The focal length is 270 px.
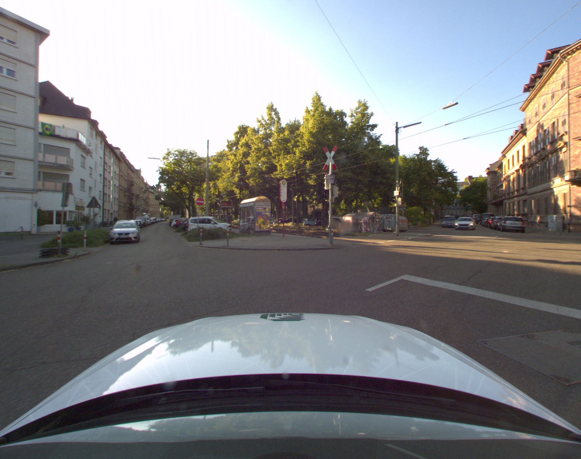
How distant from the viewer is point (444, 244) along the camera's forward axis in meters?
13.9

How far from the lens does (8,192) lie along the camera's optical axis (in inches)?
862

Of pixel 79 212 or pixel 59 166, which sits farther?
pixel 79 212

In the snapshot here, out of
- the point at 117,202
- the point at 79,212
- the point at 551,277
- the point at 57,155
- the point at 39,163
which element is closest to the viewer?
the point at 551,277

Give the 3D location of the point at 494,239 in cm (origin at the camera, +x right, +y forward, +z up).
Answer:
(1197, 1639, -57)

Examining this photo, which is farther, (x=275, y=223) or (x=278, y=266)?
(x=275, y=223)

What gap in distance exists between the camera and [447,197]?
48.3 m

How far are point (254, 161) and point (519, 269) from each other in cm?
3491

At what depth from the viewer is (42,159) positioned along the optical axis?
26.6 m

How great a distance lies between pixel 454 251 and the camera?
11295 millimetres

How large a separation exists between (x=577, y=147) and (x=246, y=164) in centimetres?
3820

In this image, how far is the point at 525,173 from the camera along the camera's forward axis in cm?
3977

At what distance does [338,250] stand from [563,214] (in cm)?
2962

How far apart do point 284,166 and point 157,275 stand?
2337 centimetres

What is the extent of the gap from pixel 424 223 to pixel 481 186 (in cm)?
5418

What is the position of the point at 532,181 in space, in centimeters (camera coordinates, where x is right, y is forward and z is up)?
(3234, 3697, 650)

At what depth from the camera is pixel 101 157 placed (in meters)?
42.7

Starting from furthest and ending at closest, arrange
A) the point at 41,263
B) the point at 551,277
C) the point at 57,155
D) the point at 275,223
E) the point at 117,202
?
the point at 117,202 > the point at 275,223 > the point at 57,155 > the point at 41,263 > the point at 551,277

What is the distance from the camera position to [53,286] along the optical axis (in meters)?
5.67

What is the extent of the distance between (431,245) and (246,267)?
393 inches

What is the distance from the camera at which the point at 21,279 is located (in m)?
6.34

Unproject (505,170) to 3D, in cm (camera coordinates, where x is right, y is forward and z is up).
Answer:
(4100, 5242, 1132)
